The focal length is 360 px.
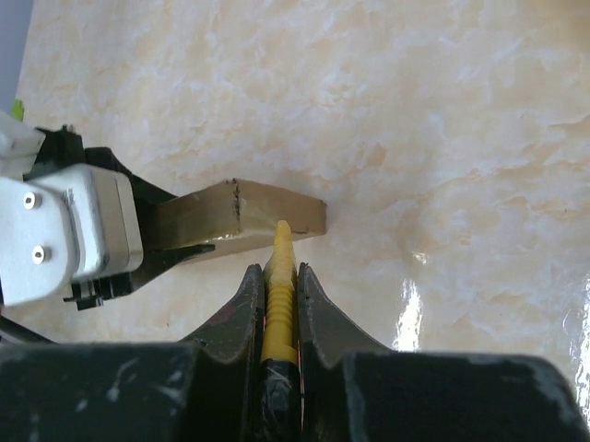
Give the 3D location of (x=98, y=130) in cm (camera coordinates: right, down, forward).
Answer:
(-28.1, -13.4, 51.1)

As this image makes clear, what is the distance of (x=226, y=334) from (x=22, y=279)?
9.5 cm

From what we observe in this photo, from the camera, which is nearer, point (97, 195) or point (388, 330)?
point (97, 195)

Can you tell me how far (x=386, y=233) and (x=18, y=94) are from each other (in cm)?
70.5

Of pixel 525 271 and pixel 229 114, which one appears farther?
pixel 229 114

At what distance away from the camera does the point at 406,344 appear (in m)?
0.283

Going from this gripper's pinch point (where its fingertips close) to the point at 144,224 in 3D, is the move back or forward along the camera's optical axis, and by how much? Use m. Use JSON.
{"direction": "forward", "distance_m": 0.093}

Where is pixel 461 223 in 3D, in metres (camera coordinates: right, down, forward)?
(0.127, -0.001, 0.274)

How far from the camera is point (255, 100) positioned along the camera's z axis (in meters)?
0.381

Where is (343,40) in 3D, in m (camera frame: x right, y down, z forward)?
(0.046, -0.175, 0.341)

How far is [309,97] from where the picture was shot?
35.1 cm

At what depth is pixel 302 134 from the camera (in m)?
0.349

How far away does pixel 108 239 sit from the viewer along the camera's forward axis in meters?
0.133

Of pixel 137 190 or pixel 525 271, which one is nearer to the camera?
pixel 137 190

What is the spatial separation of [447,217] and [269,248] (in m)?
0.164

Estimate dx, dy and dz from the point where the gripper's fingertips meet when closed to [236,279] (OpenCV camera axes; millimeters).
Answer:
(-56, 36, 218)

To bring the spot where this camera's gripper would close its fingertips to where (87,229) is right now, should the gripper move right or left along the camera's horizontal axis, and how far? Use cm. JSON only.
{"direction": "left", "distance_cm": 7.1}

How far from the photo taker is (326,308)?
9.9 cm

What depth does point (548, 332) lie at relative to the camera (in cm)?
24.0

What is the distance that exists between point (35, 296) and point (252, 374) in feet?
0.324

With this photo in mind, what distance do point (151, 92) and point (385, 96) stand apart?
12.20 inches

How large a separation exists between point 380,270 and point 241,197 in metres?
0.145

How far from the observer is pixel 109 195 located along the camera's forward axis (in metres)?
0.139

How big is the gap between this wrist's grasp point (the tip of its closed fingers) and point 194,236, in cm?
9.6

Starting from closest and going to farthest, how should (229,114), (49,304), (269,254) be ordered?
1. (269,254)
2. (229,114)
3. (49,304)

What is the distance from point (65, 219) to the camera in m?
0.129

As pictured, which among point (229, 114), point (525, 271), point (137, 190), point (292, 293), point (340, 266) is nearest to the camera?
point (292, 293)
